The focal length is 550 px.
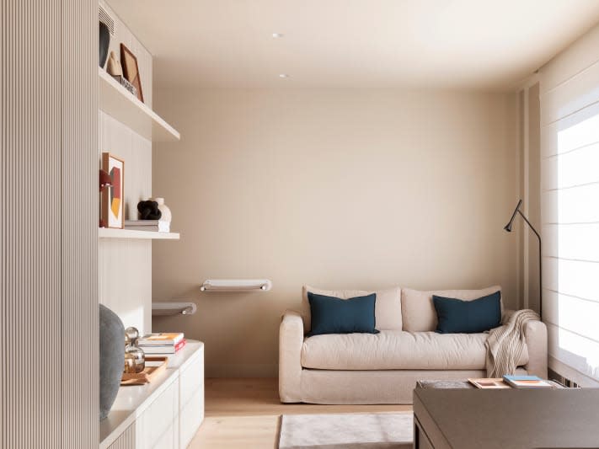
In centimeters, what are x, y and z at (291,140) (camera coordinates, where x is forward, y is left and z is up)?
(534, 7, 81)

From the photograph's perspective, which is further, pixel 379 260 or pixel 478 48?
pixel 379 260

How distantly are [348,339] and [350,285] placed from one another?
0.96 metres

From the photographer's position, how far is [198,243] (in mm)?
5291

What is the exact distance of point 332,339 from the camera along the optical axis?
4.39 meters

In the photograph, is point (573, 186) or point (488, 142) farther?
point (488, 142)

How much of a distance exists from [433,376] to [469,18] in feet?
8.60

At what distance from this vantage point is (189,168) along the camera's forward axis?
530 cm

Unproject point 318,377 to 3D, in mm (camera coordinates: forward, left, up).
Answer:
(4313, -150, -1192)

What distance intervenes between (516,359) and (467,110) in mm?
2407

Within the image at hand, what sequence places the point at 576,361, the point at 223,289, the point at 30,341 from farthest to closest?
the point at 223,289 → the point at 576,361 → the point at 30,341

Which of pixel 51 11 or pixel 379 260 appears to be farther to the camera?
pixel 379 260

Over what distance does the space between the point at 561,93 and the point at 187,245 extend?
3460 mm

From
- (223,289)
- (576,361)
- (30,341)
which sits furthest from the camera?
(223,289)

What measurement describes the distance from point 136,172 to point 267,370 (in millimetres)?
2435

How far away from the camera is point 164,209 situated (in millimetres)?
3784

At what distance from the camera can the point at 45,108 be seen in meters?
1.49

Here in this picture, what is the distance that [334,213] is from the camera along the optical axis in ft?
17.5

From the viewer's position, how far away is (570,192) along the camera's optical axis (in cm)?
421

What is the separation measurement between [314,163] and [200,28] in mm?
1920

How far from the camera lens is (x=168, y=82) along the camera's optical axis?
203 inches

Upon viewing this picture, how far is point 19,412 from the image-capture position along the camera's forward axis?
1.31 m

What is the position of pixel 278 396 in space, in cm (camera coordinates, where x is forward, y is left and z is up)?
(458, 17, -142)
